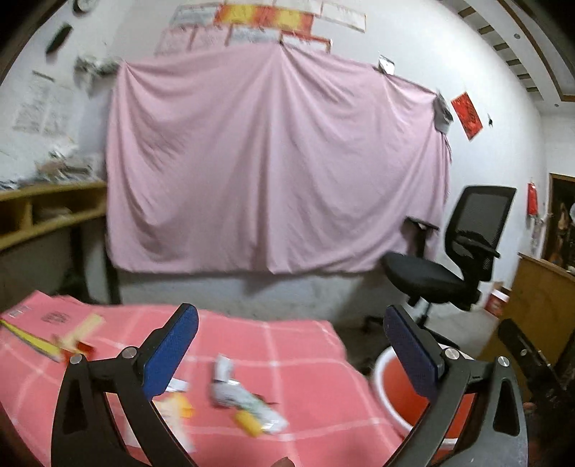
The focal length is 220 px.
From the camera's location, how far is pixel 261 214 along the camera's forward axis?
92.8cm

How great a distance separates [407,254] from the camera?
1142 millimetres

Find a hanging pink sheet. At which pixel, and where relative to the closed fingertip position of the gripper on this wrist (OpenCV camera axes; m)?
(273, 162), offset (-0.064, -0.378, 0.763)

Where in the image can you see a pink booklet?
(47,316)

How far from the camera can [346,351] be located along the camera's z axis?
3.302 ft

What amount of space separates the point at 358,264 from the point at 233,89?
1.049m

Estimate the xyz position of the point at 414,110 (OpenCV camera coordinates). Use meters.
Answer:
(0.721, -0.763, 0.947)

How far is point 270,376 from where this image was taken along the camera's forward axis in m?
0.227

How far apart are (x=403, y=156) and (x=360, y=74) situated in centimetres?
50.0

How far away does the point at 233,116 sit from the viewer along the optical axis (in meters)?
0.837

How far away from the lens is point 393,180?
1018 millimetres

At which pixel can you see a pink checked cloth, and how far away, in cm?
(298, 359), 26.1 cm

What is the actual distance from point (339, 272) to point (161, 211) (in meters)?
0.914

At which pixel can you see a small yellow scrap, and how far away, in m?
(248, 424), 0.152 m

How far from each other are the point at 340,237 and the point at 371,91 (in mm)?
808

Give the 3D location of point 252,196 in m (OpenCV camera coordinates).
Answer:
(-0.153, -0.196, 0.916)

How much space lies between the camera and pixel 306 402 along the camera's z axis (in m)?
0.198

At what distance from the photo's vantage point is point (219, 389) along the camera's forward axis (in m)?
0.176

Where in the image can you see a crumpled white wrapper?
(234, 388)

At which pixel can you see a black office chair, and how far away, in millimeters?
(430, 279), 727 millimeters

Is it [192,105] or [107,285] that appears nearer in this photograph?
[192,105]

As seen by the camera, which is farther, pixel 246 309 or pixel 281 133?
pixel 246 309

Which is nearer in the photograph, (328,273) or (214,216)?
(214,216)
